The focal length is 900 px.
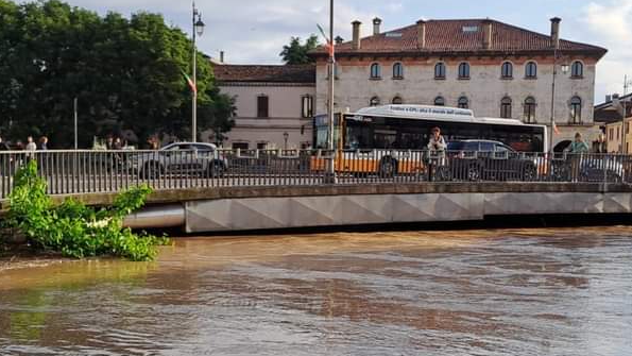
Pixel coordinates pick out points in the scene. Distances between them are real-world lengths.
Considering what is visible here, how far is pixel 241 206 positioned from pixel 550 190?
901 centimetres

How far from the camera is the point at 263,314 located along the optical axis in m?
11.3

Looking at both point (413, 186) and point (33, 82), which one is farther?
point (33, 82)

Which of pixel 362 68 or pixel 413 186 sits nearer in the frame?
pixel 413 186

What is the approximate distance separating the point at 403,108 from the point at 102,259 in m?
25.3

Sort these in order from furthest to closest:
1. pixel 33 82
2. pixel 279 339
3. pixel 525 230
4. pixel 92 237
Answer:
pixel 33 82, pixel 525 230, pixel 92 237, pixel 279 339

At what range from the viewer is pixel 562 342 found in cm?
953

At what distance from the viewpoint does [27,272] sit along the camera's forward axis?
14466 mm

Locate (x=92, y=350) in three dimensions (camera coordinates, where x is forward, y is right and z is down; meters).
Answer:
(9.05, -2.21, 1.71)

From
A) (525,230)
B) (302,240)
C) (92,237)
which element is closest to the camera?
(92,237)

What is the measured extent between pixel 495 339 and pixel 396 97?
2404 inches

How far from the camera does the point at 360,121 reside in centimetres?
3829

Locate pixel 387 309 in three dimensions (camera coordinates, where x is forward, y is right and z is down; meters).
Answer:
(11.72, 0.93, 1.73)

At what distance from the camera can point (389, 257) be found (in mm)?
17756

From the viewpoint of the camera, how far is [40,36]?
5334 cm

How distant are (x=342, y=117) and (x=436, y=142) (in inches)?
445

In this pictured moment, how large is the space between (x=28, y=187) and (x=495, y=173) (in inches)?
510

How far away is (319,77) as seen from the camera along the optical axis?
69728 millimetres

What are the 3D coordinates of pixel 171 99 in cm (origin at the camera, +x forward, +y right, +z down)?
(5528, -868, -473)

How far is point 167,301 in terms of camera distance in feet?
39.7

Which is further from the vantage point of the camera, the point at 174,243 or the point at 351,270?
the point at 174,243

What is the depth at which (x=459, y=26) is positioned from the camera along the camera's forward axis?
237 feet

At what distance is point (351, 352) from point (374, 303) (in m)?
3.26
